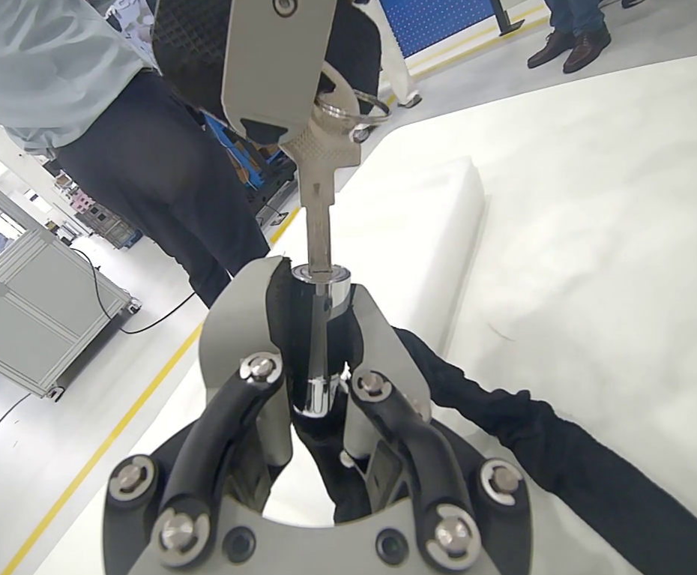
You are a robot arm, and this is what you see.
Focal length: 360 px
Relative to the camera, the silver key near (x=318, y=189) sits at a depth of 10.4 centimeters.
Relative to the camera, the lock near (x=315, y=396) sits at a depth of 11.0 centimeters.
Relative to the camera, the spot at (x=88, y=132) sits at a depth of 68.6 centimeters.
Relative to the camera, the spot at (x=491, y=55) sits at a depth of 235.9 centimeters.
